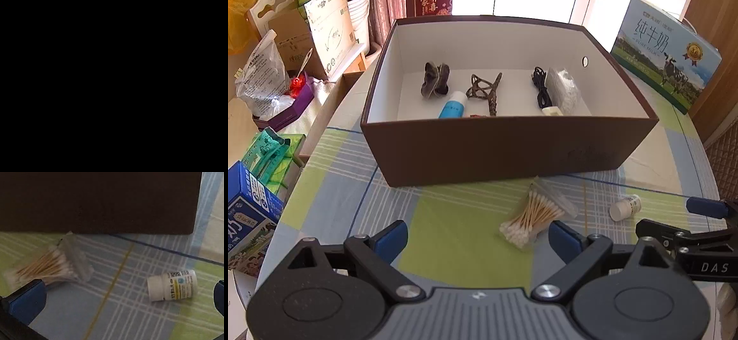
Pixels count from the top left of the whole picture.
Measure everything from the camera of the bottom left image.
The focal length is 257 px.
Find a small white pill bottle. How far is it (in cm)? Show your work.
Position in the image: (172, 285)
Endpoints: (147, 289), (196, 283)
Apparent size = √((196 - 147)² + (289 - 283)²) = 49 px
True size ≈ 4.8 cm
Depth = focal length · true size / apparent size = 257 · 4.8 / 49 = 25.2 cm
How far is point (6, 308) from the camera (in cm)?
8.8
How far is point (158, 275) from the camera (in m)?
0.272
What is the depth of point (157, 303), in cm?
25.2
